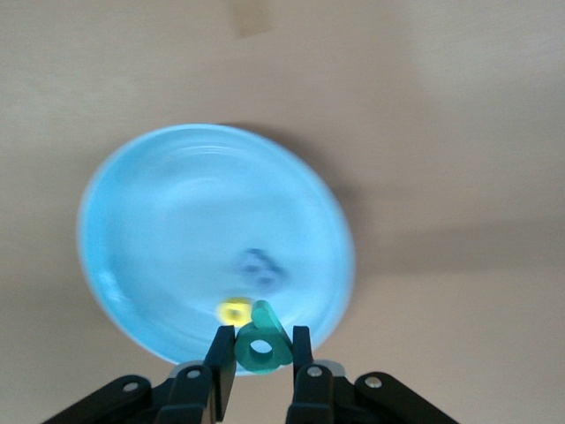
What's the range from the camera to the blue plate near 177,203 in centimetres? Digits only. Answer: 25.6
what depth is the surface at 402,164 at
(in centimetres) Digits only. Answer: 23.2
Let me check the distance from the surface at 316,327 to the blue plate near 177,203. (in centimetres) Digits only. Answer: 14.1
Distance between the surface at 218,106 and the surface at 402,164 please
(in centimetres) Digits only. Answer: 13.1
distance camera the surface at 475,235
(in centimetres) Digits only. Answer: 24.2
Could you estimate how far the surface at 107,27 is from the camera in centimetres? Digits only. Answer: 22.4
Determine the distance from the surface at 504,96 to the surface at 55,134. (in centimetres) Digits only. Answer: 31.1
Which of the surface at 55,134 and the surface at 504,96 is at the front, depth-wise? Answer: surface at 504,96
